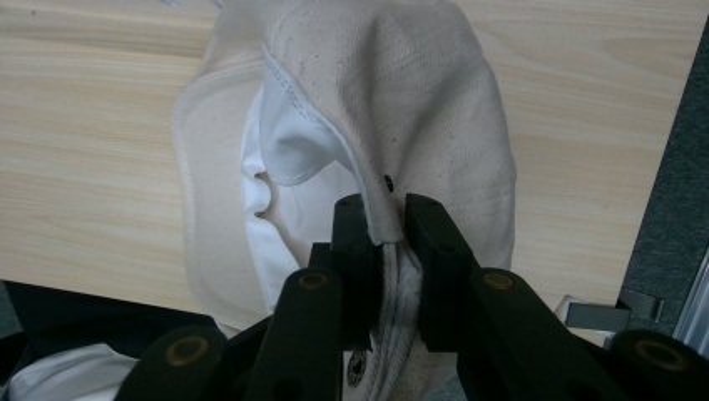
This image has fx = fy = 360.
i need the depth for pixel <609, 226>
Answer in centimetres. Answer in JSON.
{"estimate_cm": 26.7}

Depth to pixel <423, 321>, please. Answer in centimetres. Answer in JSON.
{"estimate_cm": 8.2}

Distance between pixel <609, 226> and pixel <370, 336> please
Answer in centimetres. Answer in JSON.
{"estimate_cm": 26.0}

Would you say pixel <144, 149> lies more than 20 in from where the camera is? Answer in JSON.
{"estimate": false}

